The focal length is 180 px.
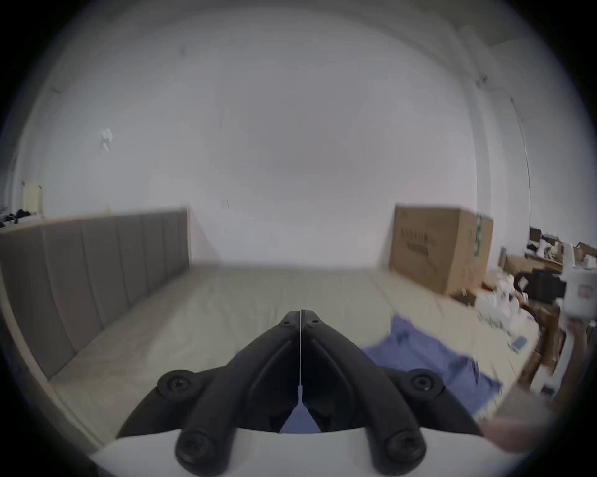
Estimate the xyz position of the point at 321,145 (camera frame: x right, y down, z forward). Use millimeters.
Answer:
(151, -635, 1087)

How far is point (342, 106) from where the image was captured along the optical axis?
1.044m

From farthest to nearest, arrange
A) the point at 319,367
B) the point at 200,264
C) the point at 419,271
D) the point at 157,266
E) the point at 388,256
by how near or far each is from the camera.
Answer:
the point at 388,256, the point at 200,264, the point at 419,271, the point at 157,266, the point at 319,367

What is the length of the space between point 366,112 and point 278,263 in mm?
1328

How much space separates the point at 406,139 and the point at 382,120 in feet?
0.882

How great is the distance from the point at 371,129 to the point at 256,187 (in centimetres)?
96.8

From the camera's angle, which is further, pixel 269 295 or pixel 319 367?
pixel 269 295

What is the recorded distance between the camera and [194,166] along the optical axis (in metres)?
1.005

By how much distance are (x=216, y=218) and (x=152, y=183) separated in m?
0.612

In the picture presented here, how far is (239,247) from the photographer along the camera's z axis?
3.731 feet

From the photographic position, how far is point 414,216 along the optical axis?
1.047m

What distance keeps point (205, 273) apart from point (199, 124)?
1.030 meters

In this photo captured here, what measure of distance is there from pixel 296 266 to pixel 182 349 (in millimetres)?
909

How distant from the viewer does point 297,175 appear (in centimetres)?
110.8

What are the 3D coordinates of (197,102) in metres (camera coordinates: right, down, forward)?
(-0.748, -1.010, 0.906)

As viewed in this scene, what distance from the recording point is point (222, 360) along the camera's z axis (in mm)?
361

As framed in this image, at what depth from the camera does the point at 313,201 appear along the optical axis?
114.9 centimetres

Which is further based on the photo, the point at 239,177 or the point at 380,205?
the point at 380,205

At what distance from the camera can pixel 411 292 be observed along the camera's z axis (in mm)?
821

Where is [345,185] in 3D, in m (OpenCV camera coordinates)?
(0.325, -0.374, 1.157)

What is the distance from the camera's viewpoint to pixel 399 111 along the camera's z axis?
1091 millimetres

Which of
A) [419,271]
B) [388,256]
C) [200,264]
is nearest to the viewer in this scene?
[419,271]

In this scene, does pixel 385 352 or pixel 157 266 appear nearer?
pixel 385 352
